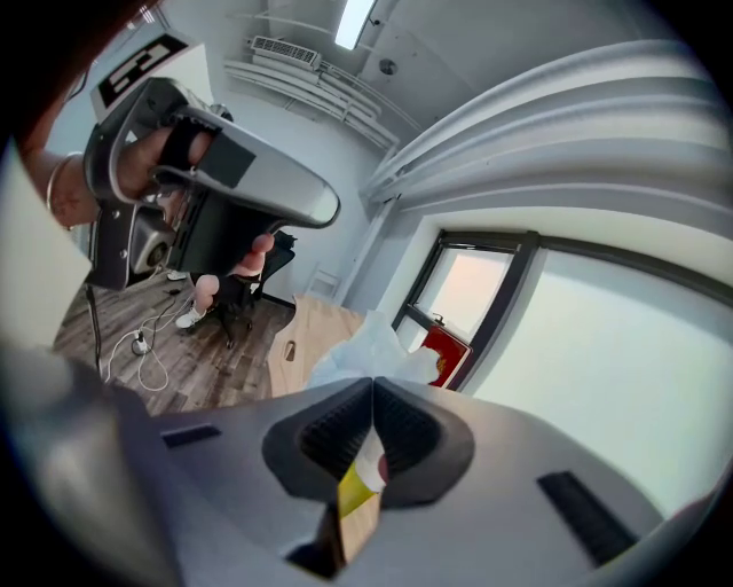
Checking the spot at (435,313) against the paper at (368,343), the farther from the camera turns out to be the spot at (435,313).
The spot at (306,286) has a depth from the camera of 8.2 feet.
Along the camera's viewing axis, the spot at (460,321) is 4.0 feet out.
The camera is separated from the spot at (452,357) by 1.7 feet.
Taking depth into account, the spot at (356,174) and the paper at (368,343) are 9.1 feet apart.
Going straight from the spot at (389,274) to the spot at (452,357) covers 4.2 feet.
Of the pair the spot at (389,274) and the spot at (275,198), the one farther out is the spot at (389,274).
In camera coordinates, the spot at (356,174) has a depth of 7.4 feet.
